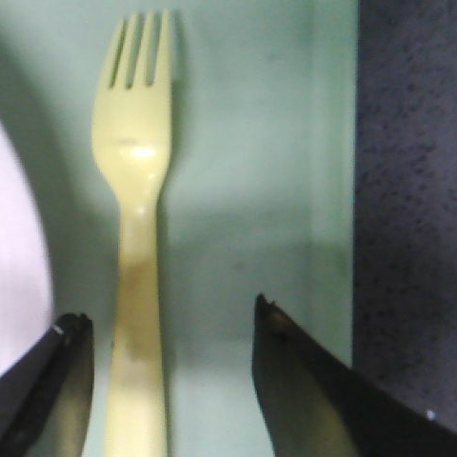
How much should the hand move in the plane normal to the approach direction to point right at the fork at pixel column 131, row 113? The gripper should go 0.5 inches to the left and 2.0 inches up.
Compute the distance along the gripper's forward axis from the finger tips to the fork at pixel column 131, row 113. Something like 1.9 inches.
